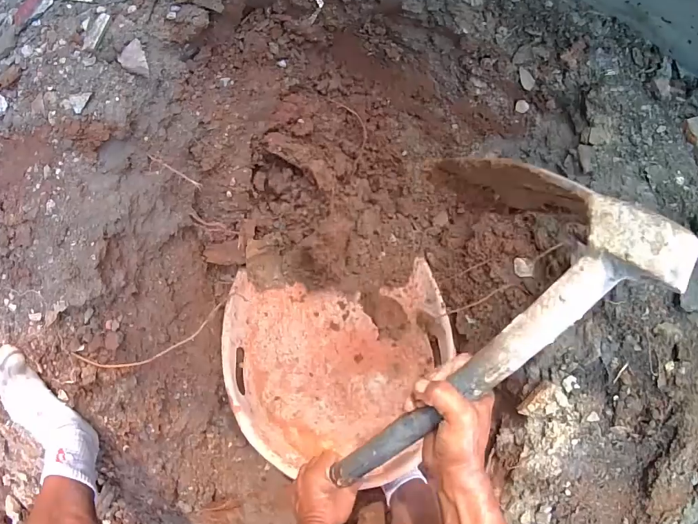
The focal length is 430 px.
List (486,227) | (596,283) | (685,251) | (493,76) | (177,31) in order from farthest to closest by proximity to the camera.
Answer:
(486,227) > (493,76) > (177,31) > (596,283) > (685,251)

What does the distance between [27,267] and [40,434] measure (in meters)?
0.24

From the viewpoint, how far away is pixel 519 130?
632 millimetres

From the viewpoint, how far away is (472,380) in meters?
0.35

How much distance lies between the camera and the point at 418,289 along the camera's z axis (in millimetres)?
786

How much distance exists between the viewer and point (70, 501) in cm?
36.0

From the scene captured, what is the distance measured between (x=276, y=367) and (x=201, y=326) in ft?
0.60

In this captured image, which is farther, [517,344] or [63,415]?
[63,415]

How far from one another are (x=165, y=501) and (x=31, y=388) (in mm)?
374

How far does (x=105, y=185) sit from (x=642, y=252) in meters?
0.58

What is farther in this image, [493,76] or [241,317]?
[241,317]

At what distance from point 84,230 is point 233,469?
579 mm

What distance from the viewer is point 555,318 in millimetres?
298

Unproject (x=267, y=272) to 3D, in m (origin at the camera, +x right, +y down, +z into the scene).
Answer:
(-0.146, 0.018, 0.762)

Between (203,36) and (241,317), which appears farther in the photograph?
(241,317)

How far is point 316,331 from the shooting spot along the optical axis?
81.0 cm

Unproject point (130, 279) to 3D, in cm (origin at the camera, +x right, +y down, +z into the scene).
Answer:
(-31.2, 1.8, 55.7)

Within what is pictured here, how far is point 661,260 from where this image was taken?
0.22 metres

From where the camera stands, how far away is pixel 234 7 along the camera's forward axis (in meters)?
0.50

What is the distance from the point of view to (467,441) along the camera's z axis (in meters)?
0.34

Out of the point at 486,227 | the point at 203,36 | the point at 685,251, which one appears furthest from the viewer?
the point at 486,227

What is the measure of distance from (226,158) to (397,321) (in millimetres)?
360

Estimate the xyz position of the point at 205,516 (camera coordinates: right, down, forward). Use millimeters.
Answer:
(-285, 504, 708)
